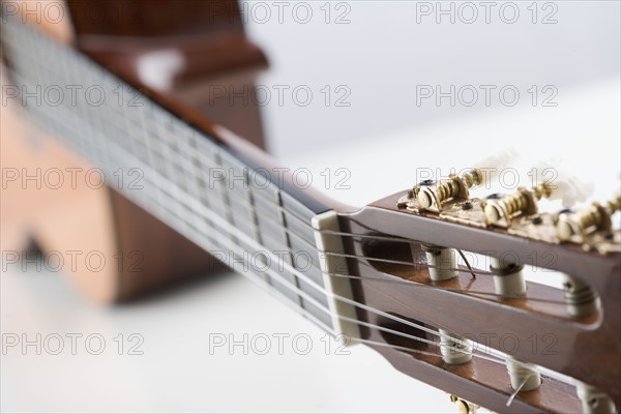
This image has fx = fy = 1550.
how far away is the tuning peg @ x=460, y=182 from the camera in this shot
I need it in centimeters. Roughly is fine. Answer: Somewhere near 56 cm.
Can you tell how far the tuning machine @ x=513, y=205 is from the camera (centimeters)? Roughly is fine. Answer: The tuning machine @ x=513, y=205 sits about 52 cm away.
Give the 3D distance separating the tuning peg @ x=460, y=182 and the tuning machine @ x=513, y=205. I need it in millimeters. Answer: Just about 36 mm.
